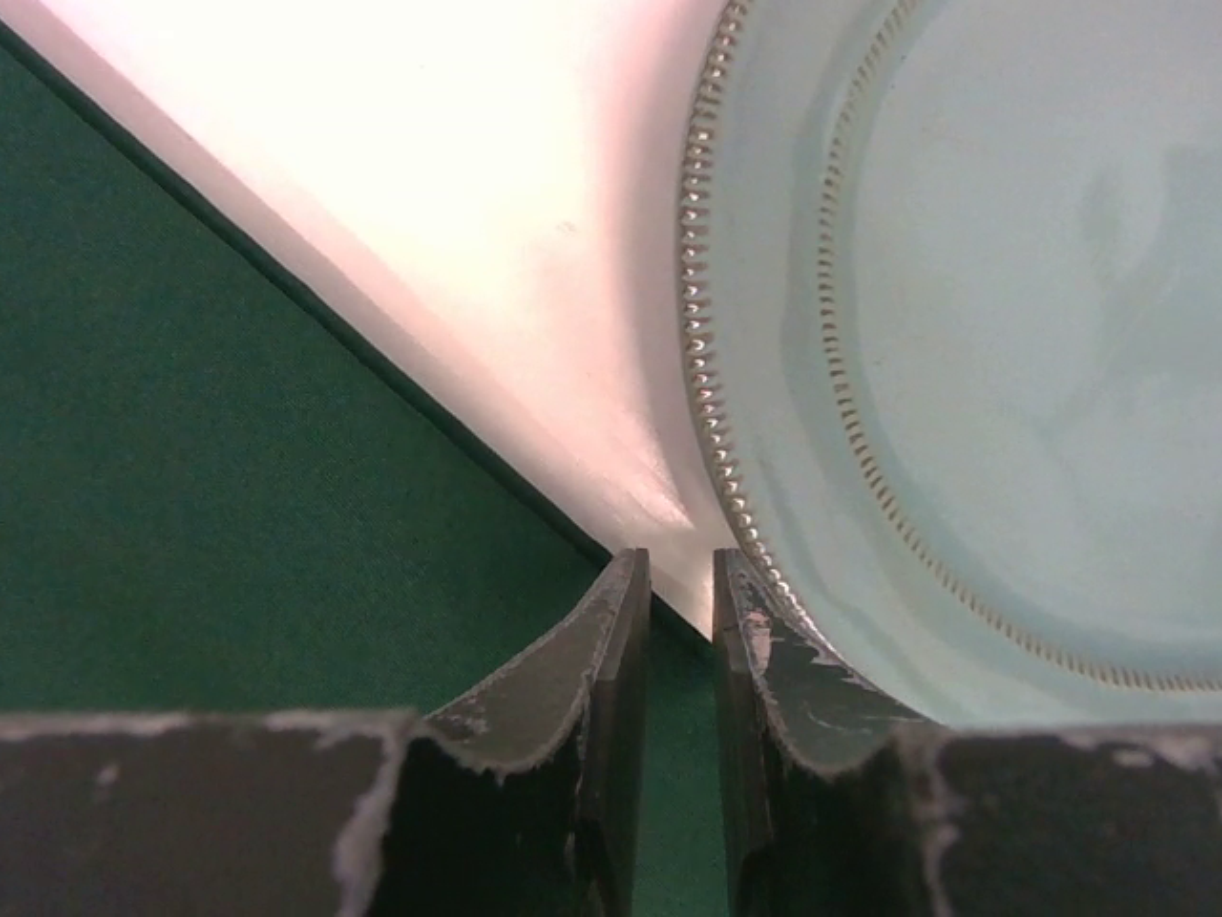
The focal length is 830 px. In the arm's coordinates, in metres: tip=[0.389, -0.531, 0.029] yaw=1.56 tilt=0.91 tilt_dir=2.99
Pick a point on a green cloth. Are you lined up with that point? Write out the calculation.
Green cloth: at (186, 524)
Where the gripper would land if lowered vertically: (673, 559)
Offset right in the picture ≈ -0.083 m
Offset up in the picture ≈ 0.008 m
Picture right, in the arm's axes = (cos(yaw), sin(yaw)) = (cos(1.56), sin(1.56)) = (0.011, 1.000)
Picture up, in the arm's axes = (-sin(yaw), cos(yaw)) = (-1.000, 0.011)
Move = offset right * picture right + offset up * picture up = -0.083 * (0.011, 1.000) + 0.008 * (-1.000, 0.011) = (-0.009, -0.083) m
Target = tip + move = (0.389, -0.531) + (-0.009, -0.083) = (0.380, -0.614) m
Length of the move = sqrt((-0.009)^2 + (-0.083)^2) = 0.083 m
Lined up (within 0.02 m)? 0.083 >= 0.02, so no
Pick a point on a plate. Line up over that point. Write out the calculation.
Plate: at (1085, 230)
Where the gripper would land if lowered vertically: (673, 559)
Offset right in the picture ≈ 0.082 m
Offset up in the picture ≈ 0.064 m
Picture right, in the arm's axes = (cos(yaw), sin(yaw)) = (cos(1.56), sin(1.56)) = (0.011, 1.000)
Picture up, in the arm's axes = (-sin(yaw), cos(yaw)) = (-1.000, 0.011)
Move = offset right * picture right + offset up * picture up = 0.082 * (0.011, 1.000) + 0.064 * (-1.000, 0.011) = (-0.063, 0.083) m
Target = tip + move = (0.389, -0.531) + (-0.063, 0.083) = (0.326, -0.448) m
Length of the move = sqrt((-0.063)^2 + 0.083^2) = 0.104 m
Lined up to begin with (within 0.02 m)? 0.104 >= 0.02, so no
